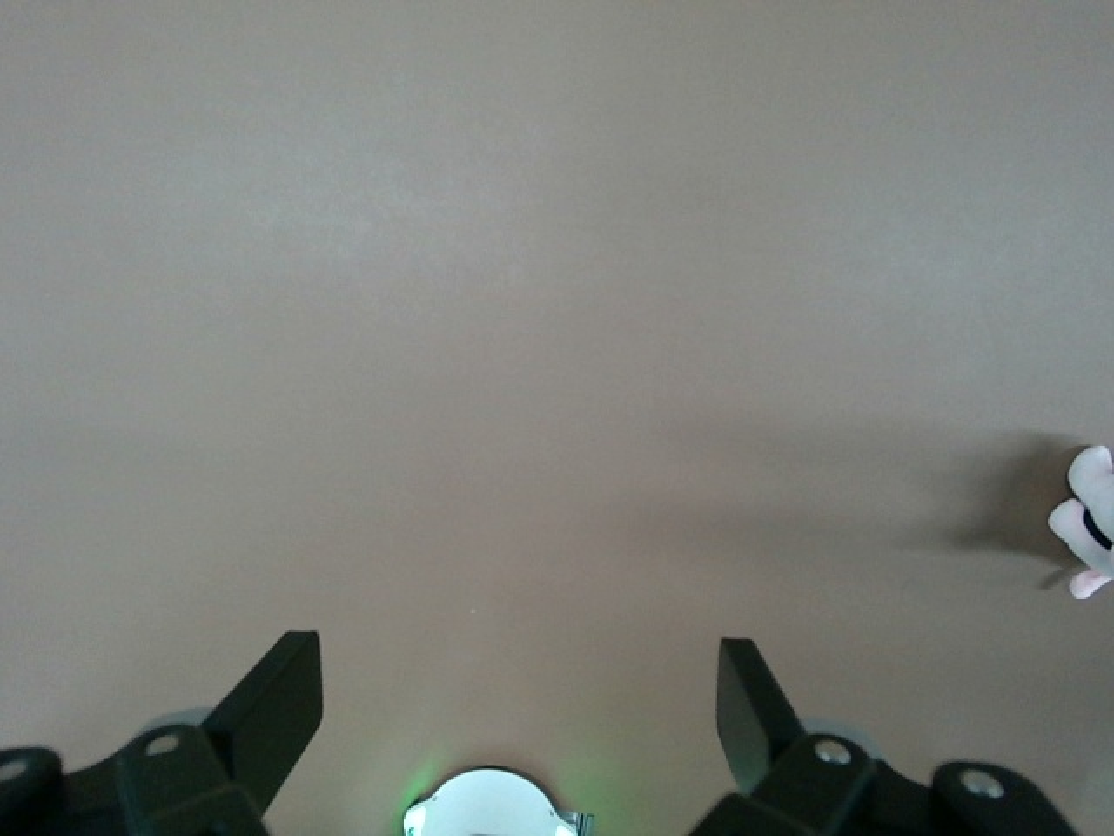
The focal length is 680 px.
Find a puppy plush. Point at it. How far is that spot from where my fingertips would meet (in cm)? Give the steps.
Where the fingertips would meet: pixel (519, 680), depth ~ 16.4 cm
Puppy plush: pixel (1081, 521), depth ~ 60.1 cm
Ahead = object depth - fingertip depth = 60.1 - 16.4 = 43.7 cm
Right of the fingertips ~ 47.7 cm
Down from the fingertips ~ 2.4 cm
Straight-line distance = sqrt(ahead**2 + right**2 + down**2) = sqrt(43.7**2 + 47.7**2 + 2.4**2) = 64.7 cm
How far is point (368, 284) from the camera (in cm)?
62.2
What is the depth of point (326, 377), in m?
0.64
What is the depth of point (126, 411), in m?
0.66
